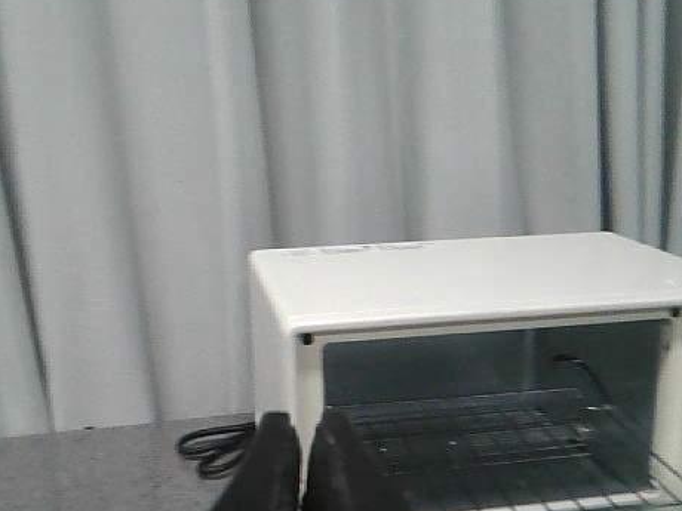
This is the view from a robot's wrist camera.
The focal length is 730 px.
Camera-to-spot at pixel column 383, row 467 range? No need to be exact.
=> 63 cm
From the camera's point of view, is the spot at pixel column 120, row 88 or the spot at pixel column 547, row 24 farther away?
=> the spot at pixel column 547, row 24
What's the distance from my viewpoint to the spot at pixel column 601, row 396? No need to be exact.
=> 65 cm
At what distance from the camera does the spot at pixel column 203, row 148 appear? No need to be exact.
=> 72 cm
What distance is the spot at pixel column 352, row 52 from the camera at? No need to be exact.
=> 73 cm
What's the distance to the spot at pixel column 570, row 108 from the camera position? No need to be exact.
=> 83 cm
Kindly provide the distance between the spot at pixel column 383, row 467 and the spot at pixel column 120, row 88. No need to be exact.
=> 43 cm
